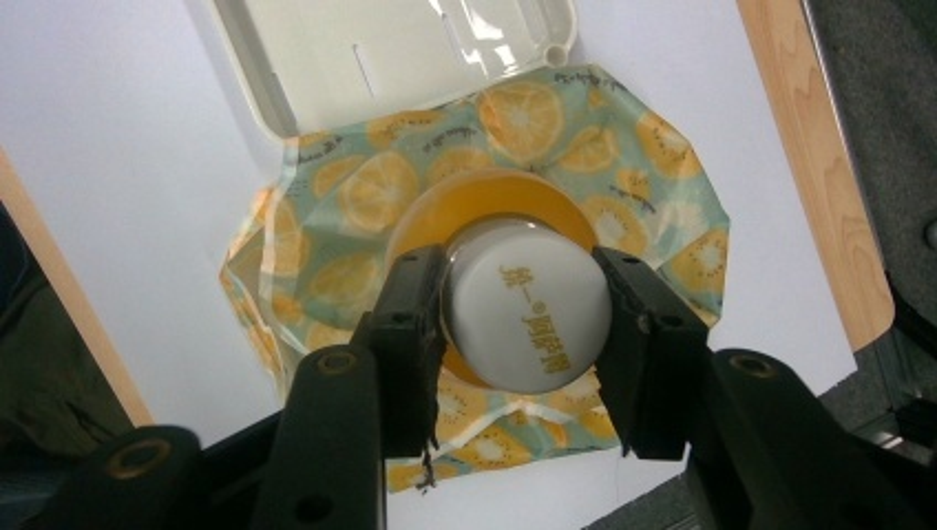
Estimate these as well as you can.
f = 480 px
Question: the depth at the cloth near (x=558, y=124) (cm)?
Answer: 27.7 centimetres.

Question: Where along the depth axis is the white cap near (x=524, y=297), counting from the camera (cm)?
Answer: 9.1 centimetres.

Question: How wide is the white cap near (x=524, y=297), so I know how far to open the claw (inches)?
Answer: 1.2 inches.

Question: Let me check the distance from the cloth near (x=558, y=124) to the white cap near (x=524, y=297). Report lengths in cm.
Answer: 21.0 centimetres.

